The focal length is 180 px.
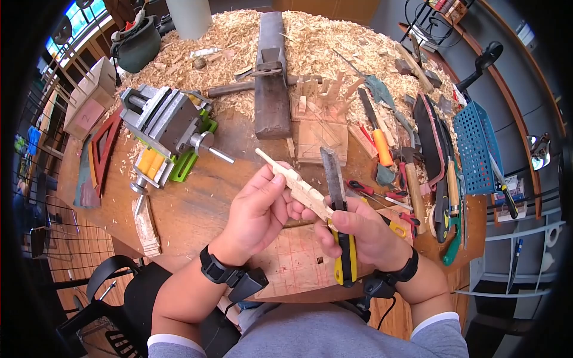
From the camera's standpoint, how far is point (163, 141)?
0.203 metres

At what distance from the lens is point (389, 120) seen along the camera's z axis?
359mm

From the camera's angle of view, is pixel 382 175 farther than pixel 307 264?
Yes

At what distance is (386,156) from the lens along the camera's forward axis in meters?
0.323

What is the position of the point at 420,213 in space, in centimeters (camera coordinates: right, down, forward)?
(26.7, 7.1, 31.2)

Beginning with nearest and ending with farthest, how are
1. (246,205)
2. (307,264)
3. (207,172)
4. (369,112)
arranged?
(246,205) → (307,264) → (207,172) → (369,112)

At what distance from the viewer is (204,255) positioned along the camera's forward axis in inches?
8.58

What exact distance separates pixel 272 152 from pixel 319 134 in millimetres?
89

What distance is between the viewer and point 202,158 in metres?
0.310

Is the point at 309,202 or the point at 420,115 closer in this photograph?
the point at 309,202

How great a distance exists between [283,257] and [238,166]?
0.174 meters

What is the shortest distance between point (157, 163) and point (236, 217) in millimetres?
188

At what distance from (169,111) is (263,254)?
255mm

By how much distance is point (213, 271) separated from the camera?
0.676ft

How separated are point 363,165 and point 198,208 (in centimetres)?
31.7

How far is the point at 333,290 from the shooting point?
0.276 metres

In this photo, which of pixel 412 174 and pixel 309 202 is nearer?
pixel 309 202

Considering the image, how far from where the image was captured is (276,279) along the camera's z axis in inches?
10.57

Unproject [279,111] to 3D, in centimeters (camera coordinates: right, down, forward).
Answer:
(-2.3, -11.5, 29.6)

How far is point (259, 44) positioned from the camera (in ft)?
1.087

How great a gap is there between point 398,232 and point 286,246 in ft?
0.707

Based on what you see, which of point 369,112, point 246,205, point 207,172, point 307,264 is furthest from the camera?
point 369,112

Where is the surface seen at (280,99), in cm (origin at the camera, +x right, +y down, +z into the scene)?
(-2.1, -13.7, 29.6)
